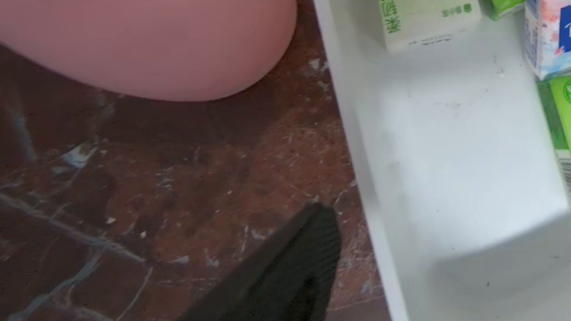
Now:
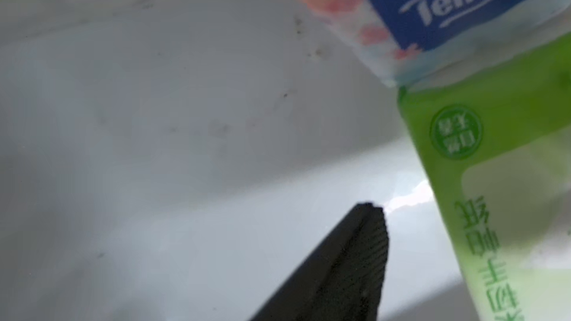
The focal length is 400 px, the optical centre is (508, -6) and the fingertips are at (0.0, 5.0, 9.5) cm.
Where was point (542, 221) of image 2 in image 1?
out of view
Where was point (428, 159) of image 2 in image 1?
[561, 104]
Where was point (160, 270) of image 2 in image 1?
[419, 179]
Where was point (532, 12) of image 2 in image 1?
out of view
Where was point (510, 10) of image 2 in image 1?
out of view
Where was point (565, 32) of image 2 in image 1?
out of view
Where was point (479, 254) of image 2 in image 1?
out of view
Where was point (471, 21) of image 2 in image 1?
out of view
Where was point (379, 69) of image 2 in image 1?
[547, 59]
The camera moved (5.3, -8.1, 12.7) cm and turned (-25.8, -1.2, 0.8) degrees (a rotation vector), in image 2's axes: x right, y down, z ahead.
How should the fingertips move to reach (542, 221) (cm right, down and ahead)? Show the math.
Match in image 1: out of view, so can't triangulate
Estimated depth ≈ 9.8 cm
Right of the camera ≈ 0.8 cm
Down from the camera ≈ 5.2 cm
Offset = (right, down, depth) - fingertips = (0.8, 5.2, 9.8) - (0.0, 5.0, 9.5) = (0.8, 0.2, 0.3) cm
Between the fingers? yes
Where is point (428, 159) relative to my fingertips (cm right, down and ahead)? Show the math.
Match in image 1: (561, 104)
Lens distortion: small
Corrected for the turn = (561, 104) rotated by (25.8, 1.2, -0.8) degrees = (569, -80)
Parallax in y = -80 - 159 = -239 px
Pixels from centre = -80 - (-6) = -74 px
Depth = (focal length · move down - pixels from centre · move ahead) / parallax = (400 · (-8.1) - (-74) · 12.7) / (-239) = (-3240 - (-939.8)) / (-239) = -2300.2 / (-239) = 9.6 cm
Right of the camera ≈ -1.9 cm
Down from the camera ≈ 3.7 cm
Offset = (right, down, depth) - fingertips = (-1.9, 3.7, 9.6) - (0.0, 5.0, 9.5) = (-1.9, -1.3, 0.1) cm
Between the fingers? maybe
